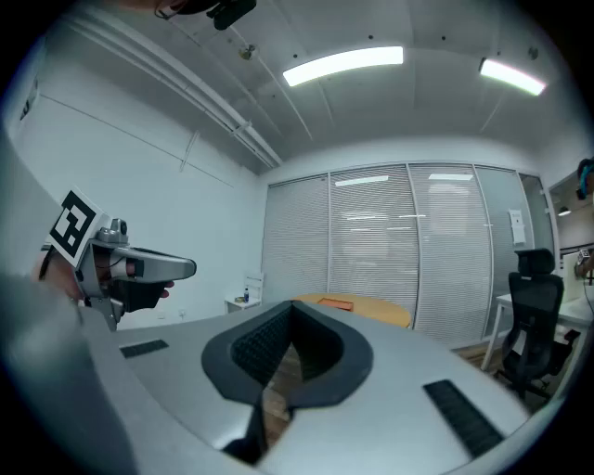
1. Which would the camera see as farther away: point [229, 198] or point [362, 202]?
Between point [229, 198] and point [362, 202], the greater distance from the camera belongs to point [229, 198].
2. How do point [188, 254] and point [342, 197] compare, which is closer to the camera?
The nearer to the camera, of point [188, 254] and point [342, 197], is point [188, 254].
3. Point [215, 130] — depth?
Looking through the camera, point [215, 130] is about 5.5 ft away.
4. What is the direct line distance between point [362, 202] and point [215, 130]?
A straight line from point [362, 202] to point [215, 130] would be 7.9 ft long.
5. How far apart are point [290, 198] and point [188, 254] in real space, point to point?
The distance from point [290, 198] to point [188, 254] is 5.4 ft.
